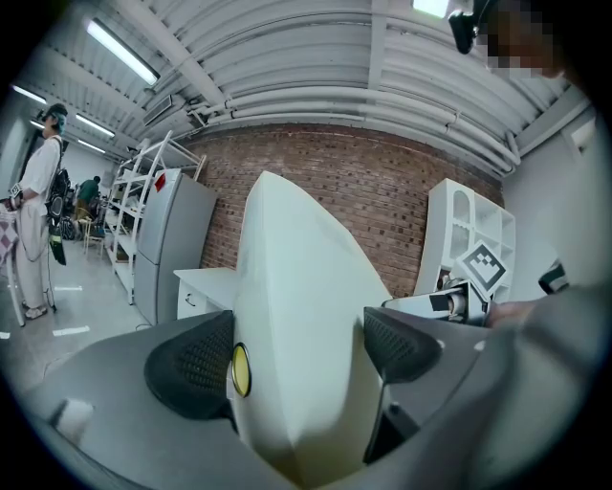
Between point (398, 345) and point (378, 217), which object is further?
point (378, 217)

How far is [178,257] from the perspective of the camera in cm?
112.5

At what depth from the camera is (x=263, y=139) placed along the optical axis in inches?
58.31

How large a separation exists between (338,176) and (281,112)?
1023 mm

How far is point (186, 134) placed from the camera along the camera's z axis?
5.565 ft

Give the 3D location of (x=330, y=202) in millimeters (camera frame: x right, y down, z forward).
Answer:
(237, -364, 1250)

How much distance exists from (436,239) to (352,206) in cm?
72.6

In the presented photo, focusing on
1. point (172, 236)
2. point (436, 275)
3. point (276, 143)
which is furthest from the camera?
point (276, 143)

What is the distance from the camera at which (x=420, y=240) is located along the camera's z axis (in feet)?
3.46

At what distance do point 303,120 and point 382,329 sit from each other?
1.98m

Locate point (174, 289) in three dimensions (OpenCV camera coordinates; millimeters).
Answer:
(-1278, 460, 1105)

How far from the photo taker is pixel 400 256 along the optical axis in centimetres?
108.6

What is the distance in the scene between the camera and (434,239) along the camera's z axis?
866 mm

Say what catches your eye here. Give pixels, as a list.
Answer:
- flat board [296, 335]

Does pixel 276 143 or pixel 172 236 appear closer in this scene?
pixel 172 236

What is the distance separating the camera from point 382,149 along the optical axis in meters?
1.19

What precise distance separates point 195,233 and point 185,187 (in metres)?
0.48

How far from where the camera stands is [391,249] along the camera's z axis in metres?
1.11
